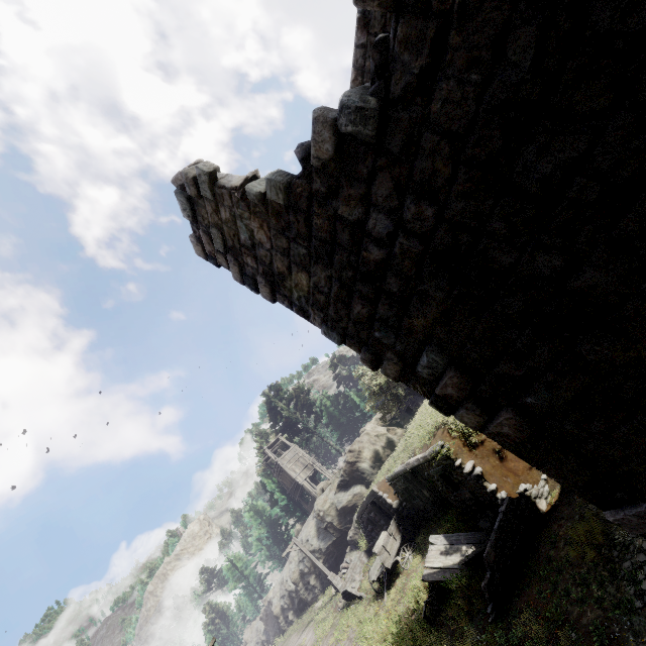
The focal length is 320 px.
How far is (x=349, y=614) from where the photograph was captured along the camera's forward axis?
16.2 meters

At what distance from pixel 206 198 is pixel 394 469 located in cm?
1548

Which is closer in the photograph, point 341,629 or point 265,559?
point 341,629

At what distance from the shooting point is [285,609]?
36156 millimetres

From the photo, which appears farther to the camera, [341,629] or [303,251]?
[341,629]

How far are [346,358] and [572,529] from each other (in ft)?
148

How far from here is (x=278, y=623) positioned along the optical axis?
3881cm

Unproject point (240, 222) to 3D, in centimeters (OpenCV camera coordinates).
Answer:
(-140, -172, 552)

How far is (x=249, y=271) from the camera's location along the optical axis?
20.7ft

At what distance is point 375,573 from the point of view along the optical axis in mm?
15797

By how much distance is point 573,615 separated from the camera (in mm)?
6254

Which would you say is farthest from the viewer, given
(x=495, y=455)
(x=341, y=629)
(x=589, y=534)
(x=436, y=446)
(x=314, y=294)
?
(x=341, y=629)

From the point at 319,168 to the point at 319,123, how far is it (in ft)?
1.46

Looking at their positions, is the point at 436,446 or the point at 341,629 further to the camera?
the point at 341,629

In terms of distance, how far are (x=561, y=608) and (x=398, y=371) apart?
252 inches

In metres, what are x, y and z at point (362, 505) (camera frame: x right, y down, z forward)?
(2.63, 12.04, 21.34)

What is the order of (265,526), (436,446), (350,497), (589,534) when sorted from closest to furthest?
(589,534) → (436,446) → (350,497) → (265,526)

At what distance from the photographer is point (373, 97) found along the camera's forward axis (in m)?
2.94

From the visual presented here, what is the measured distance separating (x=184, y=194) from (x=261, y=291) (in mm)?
2287

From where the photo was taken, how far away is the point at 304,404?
46281 mm

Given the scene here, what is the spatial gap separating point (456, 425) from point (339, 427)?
44.0 meters

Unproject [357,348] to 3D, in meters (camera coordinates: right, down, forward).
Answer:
(0.60, 0.44, 5.55)

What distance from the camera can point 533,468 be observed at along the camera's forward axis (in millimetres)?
9633
